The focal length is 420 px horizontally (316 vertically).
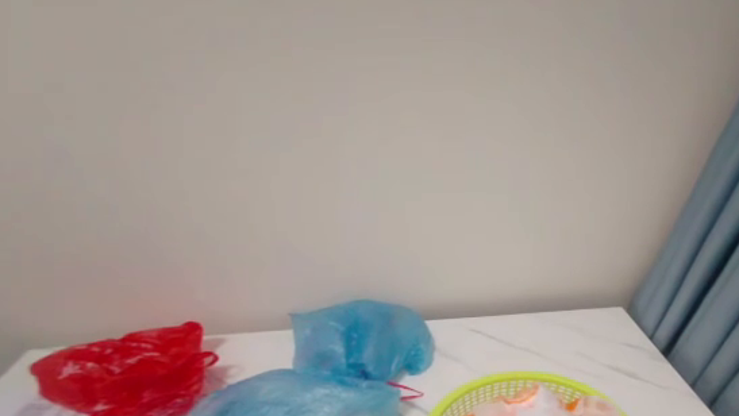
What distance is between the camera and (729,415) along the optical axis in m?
0.558

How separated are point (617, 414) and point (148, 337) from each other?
2.684 ft

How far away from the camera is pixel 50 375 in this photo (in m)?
0.749

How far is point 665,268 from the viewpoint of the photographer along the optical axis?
761 millimetres

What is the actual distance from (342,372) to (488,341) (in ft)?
1.024

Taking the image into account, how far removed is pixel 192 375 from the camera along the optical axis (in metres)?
0.745

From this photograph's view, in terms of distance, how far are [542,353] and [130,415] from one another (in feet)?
2.256

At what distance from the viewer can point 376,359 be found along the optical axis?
28.22 inches

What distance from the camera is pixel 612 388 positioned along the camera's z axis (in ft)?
2.099

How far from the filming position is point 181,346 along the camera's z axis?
2.806 ft

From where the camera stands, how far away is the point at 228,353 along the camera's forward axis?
89.5cm

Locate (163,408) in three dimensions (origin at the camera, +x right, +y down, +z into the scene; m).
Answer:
(-0.321, 0.411, 0.729)

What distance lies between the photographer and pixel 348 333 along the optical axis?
779 mm

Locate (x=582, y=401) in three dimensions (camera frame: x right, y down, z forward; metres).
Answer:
(0.236, 0.293, 0.411)

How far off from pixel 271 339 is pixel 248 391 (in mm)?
266

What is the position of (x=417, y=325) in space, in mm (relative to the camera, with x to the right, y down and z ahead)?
(79, 298, 846)
